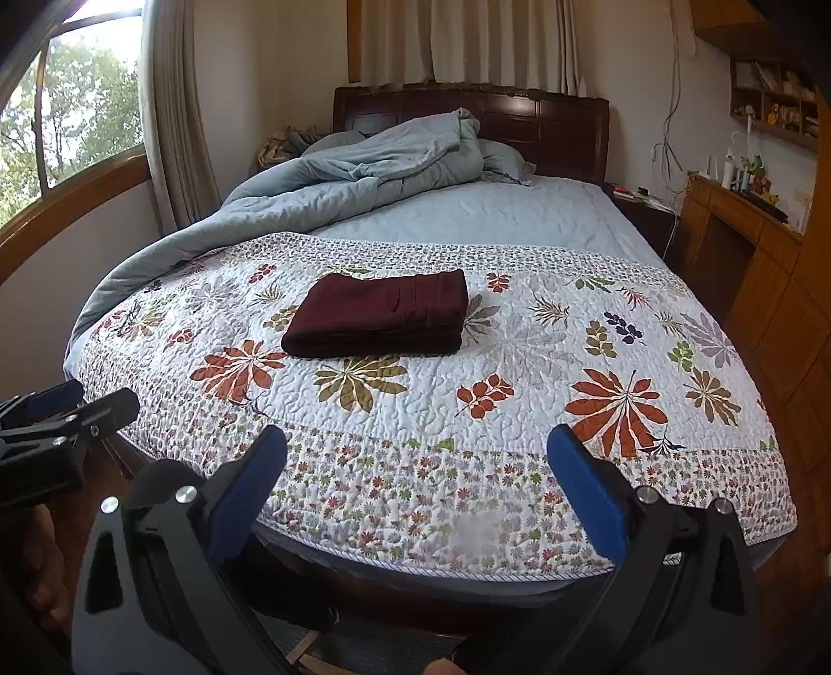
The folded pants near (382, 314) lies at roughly 50.8 cm from the camera.
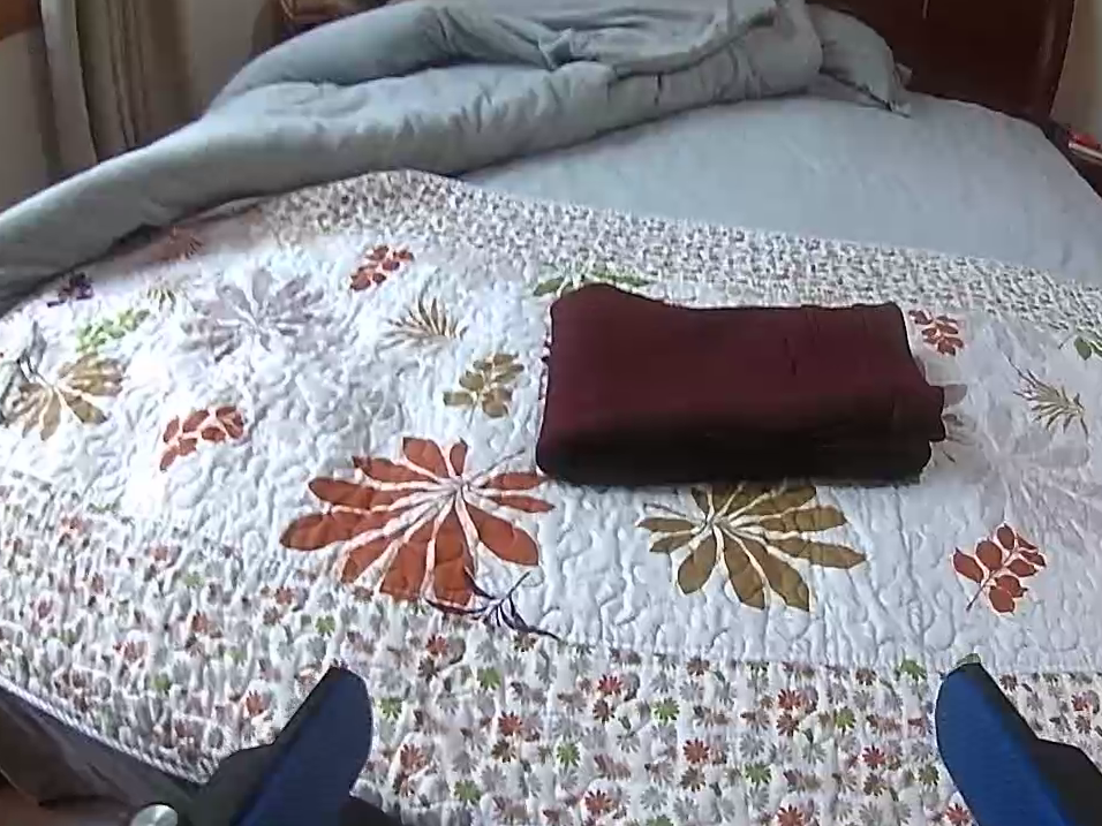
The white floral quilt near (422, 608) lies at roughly 39.6 cm from the camera.
